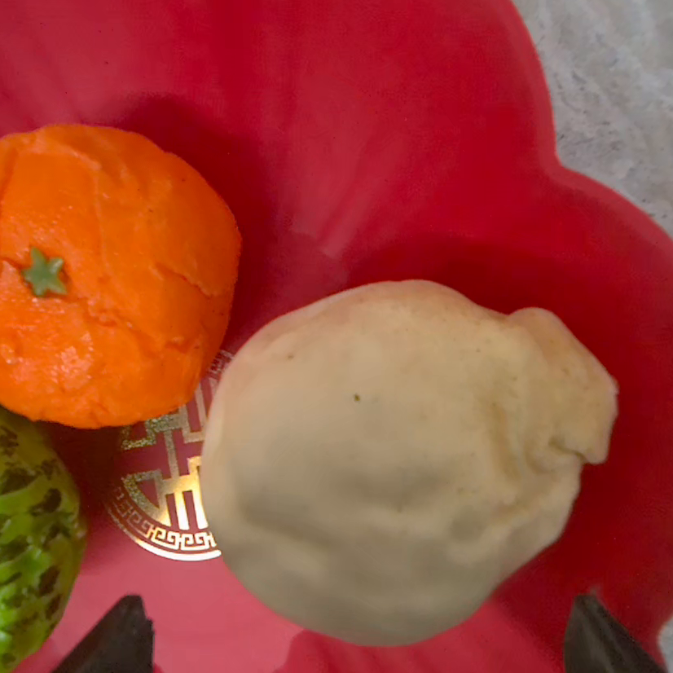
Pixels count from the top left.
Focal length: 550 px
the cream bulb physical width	75 mm
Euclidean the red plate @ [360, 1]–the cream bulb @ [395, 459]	90 mm
